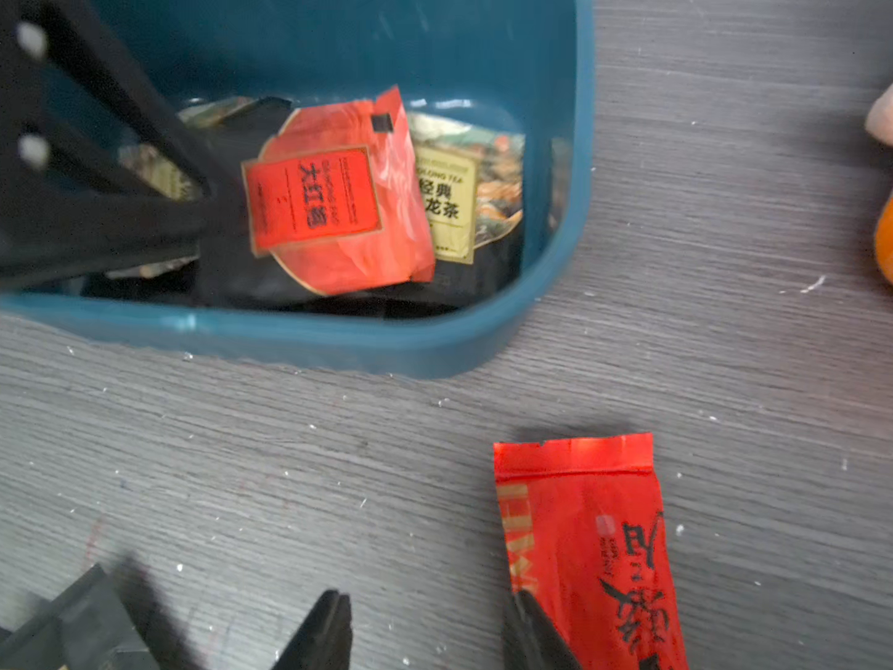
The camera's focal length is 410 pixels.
side offset from the fingertips to the shiny red sachet at (593, 576) (inches; count left as positive):
-2
sideways and up-down gripper shift to the red-labelled sachet at (338, 198) (inches; positive means left and down):
(1, -3)
forward gap from the gripper tips along the tool axis to the shiny red sachet at (593, 576) (inches):
1
the red-labelled sachet at (338, 198) depth along approach from the jaw tips (inches):
4
